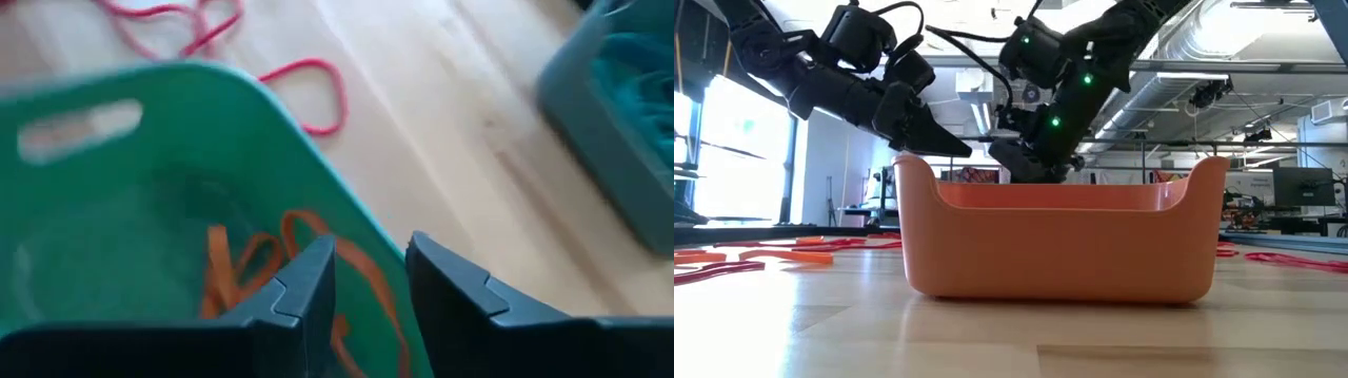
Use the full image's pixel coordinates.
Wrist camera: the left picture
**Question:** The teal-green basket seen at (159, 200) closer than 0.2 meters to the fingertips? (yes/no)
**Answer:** yes

